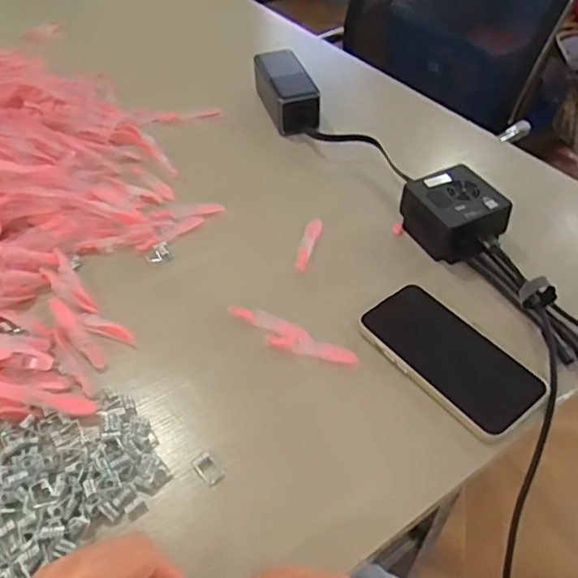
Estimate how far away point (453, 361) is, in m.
0.439
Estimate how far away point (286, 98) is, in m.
0.688
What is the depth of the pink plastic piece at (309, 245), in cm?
55.6
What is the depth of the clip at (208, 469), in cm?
39.7
